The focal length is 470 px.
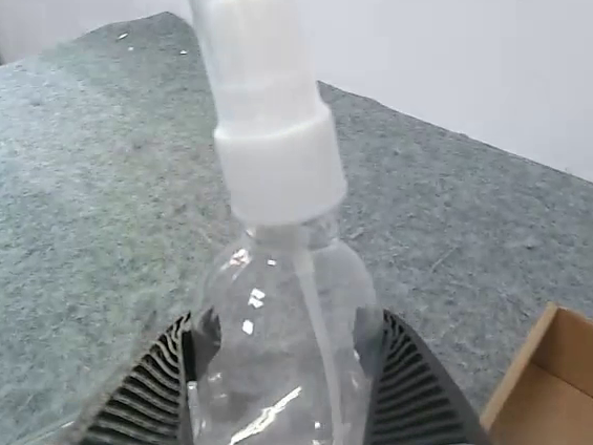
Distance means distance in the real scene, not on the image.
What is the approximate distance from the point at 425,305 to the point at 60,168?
0.303 meters

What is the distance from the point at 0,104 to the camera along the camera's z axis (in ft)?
1.519

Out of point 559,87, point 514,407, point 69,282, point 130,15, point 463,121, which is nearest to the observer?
point 514,407

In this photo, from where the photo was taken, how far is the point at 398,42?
447 millimetres

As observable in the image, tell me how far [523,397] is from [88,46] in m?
0.548

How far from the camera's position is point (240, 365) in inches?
4.29

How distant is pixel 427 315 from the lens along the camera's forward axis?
0.957 feet

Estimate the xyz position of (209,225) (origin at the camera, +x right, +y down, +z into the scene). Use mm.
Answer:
(-62, 2, 340)

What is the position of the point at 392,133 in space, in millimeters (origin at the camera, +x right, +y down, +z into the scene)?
(87, -81, 430)

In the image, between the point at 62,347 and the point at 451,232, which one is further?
the point at 451,232

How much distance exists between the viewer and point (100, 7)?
2.225 feet

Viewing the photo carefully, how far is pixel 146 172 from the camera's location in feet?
1.259

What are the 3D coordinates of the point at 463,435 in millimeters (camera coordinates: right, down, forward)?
(29, 37, 82)

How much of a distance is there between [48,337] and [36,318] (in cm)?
1.8

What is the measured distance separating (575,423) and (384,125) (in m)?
0.283

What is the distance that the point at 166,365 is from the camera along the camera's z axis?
4.03 inches

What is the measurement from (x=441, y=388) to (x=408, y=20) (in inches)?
15.91

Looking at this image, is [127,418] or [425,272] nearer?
[127,418]

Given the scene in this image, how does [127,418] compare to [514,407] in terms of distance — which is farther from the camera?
[514,407]

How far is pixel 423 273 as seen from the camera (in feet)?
1.026

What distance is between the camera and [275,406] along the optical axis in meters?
0.113

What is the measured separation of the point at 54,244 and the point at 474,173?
32.4 cm

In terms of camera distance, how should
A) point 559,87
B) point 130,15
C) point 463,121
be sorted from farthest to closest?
point 130,15 → point 463,121 → point 559,87
